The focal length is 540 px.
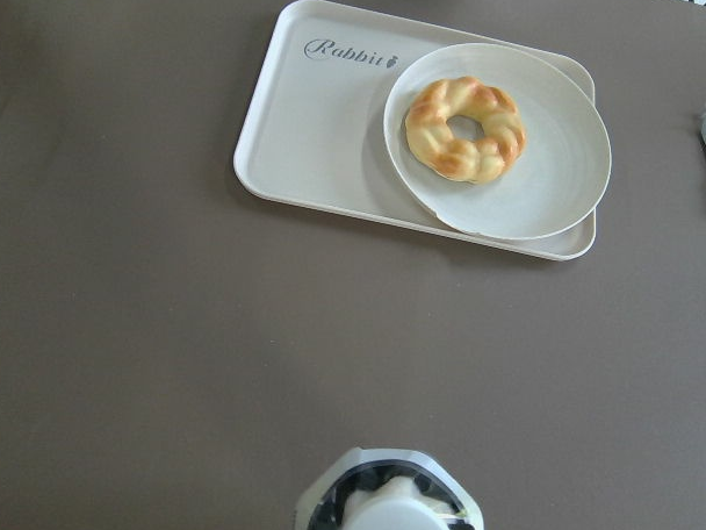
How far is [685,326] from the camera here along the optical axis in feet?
1.452

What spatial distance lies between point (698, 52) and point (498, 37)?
22.1 centimetres

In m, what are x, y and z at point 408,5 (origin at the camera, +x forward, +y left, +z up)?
(0.543, -0.055, 0.261)

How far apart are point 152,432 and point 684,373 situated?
15.89 inches

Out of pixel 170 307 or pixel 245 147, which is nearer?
pixel 170 307

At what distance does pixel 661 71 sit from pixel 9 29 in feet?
2.042

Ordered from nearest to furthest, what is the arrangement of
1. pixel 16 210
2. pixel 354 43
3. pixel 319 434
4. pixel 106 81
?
1. pixel 319 434
2. pixel 16 210
3. pixel 106 81
4. pixel 354 43

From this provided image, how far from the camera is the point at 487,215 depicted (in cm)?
45.4

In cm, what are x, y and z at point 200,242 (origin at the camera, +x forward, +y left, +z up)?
(42.0, 11.8, 1.8)

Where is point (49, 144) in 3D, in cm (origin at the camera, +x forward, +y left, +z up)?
(43.6, 24.5, 9.7)

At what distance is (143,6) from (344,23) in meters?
0.187

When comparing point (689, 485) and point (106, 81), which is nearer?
point (689, 485)

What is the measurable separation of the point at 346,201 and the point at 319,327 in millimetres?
109

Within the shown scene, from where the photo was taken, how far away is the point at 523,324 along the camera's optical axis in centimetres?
42.6

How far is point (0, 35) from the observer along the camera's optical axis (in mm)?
471

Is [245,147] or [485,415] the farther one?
[245,147]

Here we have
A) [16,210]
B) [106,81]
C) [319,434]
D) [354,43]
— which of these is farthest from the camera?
[354,43]

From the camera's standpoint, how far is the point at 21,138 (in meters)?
0.435

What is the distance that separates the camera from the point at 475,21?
54.6 centimetres

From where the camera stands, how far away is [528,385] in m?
0.408

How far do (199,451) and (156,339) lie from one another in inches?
3.33

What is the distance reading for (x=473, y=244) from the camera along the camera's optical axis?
44.8cm

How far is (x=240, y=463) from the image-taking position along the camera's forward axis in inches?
14.28
